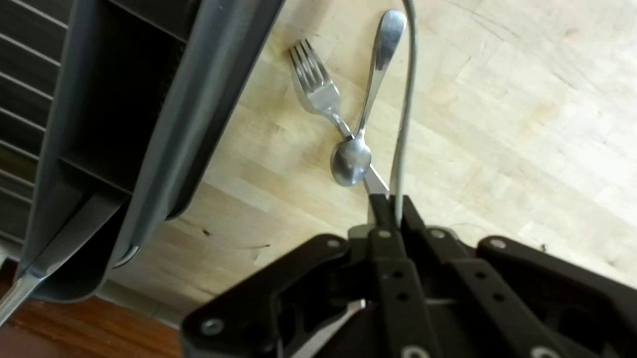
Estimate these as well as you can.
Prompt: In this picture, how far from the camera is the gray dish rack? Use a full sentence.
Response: Seen from the camera, the gray dish rack lies at a depth of 24.9 centimeters.

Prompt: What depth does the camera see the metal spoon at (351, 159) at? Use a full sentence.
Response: The scene depth at the metal spoon at (351, 159) is 35.1 centimeters.

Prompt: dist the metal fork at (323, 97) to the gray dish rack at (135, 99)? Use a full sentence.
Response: A straight line from the metal fork at (323, 97) to the gray dish rack at (135, 99) would be 14.9 centimeters long.

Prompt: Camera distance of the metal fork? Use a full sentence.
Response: Looking through the camera, the metal fork is about 32.1 centimeters away.

